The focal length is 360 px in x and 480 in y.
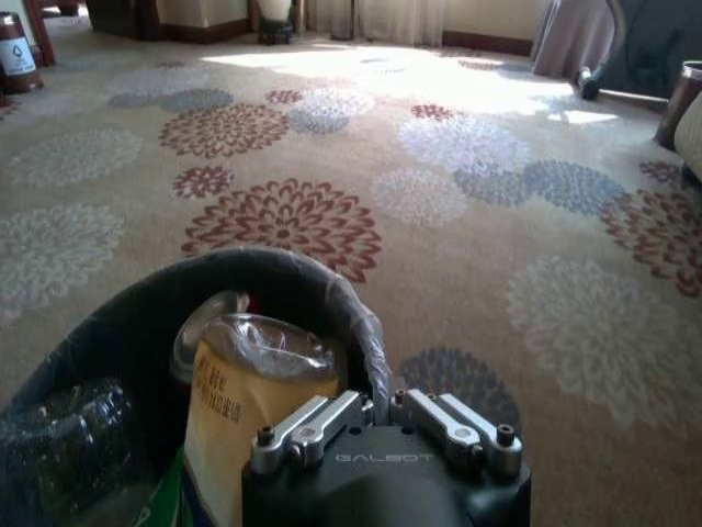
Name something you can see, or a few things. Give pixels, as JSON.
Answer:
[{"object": "clear bottle", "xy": [66, 440]}, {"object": "yellow packet", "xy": [259, 407]}]

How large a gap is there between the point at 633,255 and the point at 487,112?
1.044 meters

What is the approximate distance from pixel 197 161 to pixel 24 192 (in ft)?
1.782

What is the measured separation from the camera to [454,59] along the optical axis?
8.977ft

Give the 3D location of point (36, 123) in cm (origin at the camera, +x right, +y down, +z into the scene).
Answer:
(-143.6, -49.5, 159.6)

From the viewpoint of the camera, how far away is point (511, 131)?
1.703 m

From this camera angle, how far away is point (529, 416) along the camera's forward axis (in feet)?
2.192

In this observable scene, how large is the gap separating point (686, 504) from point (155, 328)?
0.783 m

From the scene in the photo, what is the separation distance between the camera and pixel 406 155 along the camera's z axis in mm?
1464

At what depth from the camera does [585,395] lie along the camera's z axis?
0.703 m

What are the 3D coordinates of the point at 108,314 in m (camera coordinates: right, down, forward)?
(-0.156, 0.021, 0.224)

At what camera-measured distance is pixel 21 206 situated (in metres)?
1.113

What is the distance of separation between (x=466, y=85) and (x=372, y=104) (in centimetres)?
73.0

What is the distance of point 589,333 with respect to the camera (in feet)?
2.683

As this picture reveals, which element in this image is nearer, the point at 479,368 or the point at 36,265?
the point at 479,368

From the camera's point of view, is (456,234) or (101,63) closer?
(456,234)

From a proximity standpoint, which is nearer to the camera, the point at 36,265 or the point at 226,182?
the point at 36,265

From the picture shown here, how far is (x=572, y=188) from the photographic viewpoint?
1313 mm
